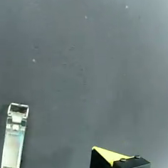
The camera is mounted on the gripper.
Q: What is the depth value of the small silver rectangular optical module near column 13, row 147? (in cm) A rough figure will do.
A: 9 cm.
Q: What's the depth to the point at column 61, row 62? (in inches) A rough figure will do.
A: 4 in.
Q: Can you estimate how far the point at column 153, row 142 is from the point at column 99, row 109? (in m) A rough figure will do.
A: 0.08 m.
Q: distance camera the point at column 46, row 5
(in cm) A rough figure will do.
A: 11 cm.
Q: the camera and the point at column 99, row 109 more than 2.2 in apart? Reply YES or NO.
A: YES.
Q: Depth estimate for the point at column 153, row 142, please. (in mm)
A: 146 mm.
